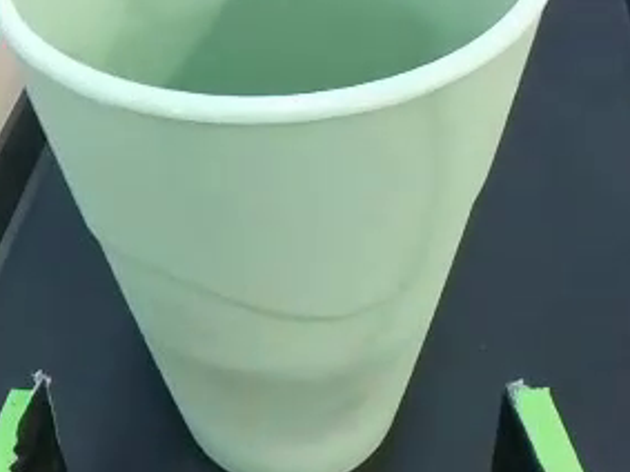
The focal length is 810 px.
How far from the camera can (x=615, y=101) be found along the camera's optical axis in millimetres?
313

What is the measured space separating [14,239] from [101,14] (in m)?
0.15

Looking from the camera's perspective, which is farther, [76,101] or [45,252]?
[45,252]

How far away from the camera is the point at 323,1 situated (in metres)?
0.17

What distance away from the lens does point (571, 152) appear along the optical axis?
0.974 ft

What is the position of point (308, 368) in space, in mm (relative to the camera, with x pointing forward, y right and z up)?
(150, -1, -25)

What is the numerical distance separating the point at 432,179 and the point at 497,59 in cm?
1.9

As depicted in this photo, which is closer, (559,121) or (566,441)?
(566,441)

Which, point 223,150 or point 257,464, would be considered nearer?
point 223,150

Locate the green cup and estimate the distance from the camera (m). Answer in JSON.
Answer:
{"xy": [290, 134], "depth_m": 0.089}

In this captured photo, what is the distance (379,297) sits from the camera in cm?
13.2

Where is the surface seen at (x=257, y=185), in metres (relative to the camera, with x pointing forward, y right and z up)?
(0.097, -0.007, 0.006)

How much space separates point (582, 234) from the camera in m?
0.27

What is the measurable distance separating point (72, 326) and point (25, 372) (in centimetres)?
2.2

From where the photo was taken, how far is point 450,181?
11.3cm

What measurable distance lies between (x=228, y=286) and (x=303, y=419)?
0.07 metres

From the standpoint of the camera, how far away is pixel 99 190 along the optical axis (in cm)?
11.4

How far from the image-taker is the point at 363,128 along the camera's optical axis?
91mm
